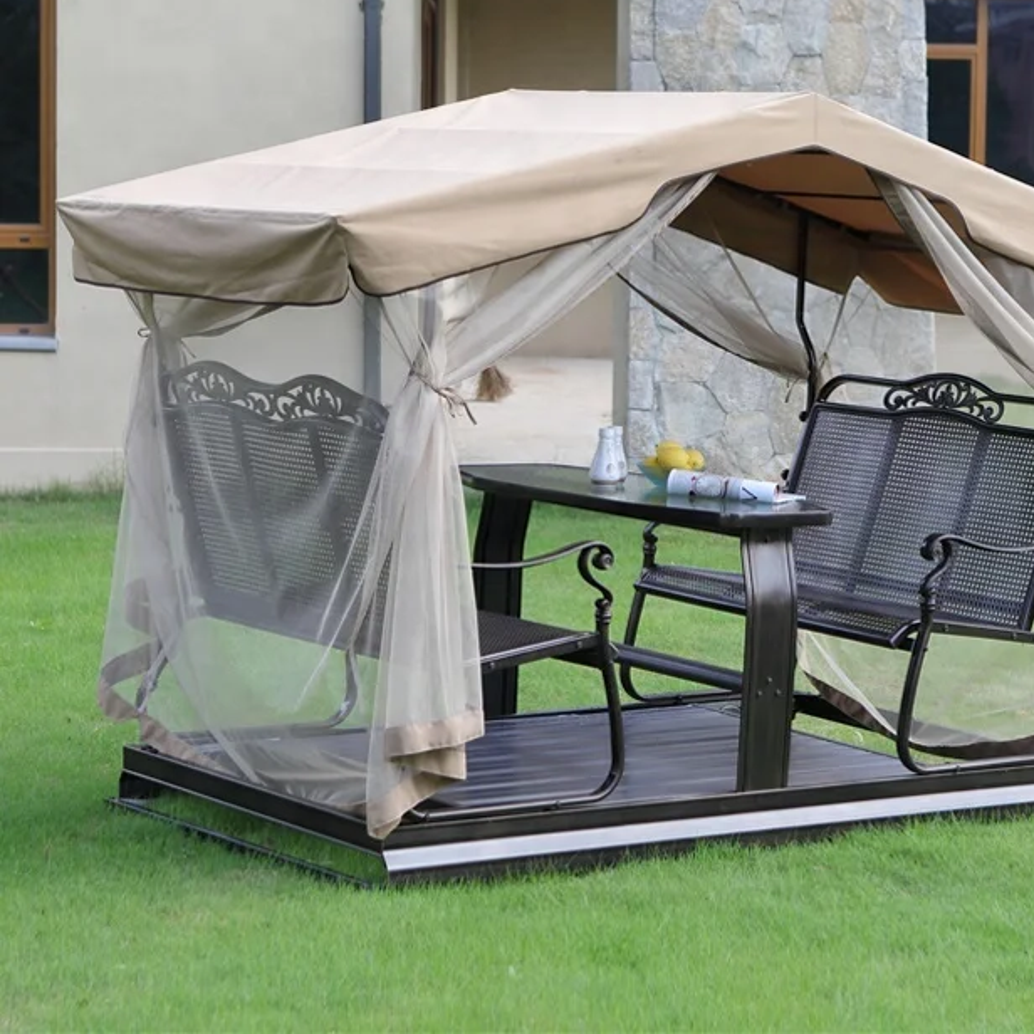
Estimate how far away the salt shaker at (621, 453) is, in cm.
1316.4
